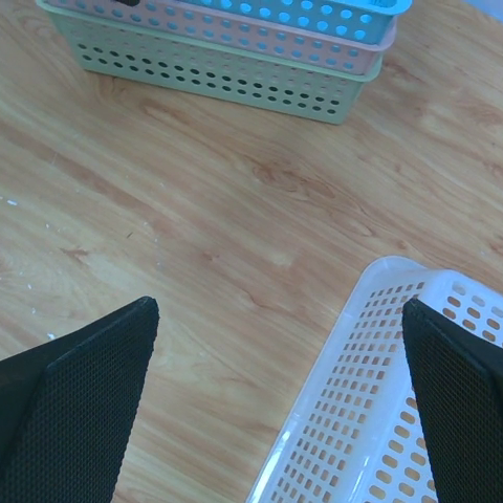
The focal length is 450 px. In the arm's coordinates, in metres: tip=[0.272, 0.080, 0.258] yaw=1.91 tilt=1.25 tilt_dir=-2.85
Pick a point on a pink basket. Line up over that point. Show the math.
Pink basket: at (210, 25)
Going straight down, the gripper lands at: (242, 378)
Error right in the image ≈ -0.045 m
Error up in the image ≈ 0.259 m
Image right, in the arm's axes = (cos(yaw), sin(yaw)) = (cos(1.91), sin(1.91)) = (-0.333, 0.943)
Image up, in the arm's axes = (-sin(yaw), cos(yaw)) = (-0.943, -0.333)
Move = error right × image right + error up × image up = -0.045 × (-0.333, 0.943) + 0.259 × (-0.943, -0.333) = (-0.229, -0.129) m
Target = tip + move = (0.272, 0.080) + (-0.229, -0.129) = (0.043, -0.049) m
Length of the move = √((-0.229)² + (-0.129)²) = 0.263 m
Lined up already (within 0.02 m)? 0.263 ≥ 0.02, so no
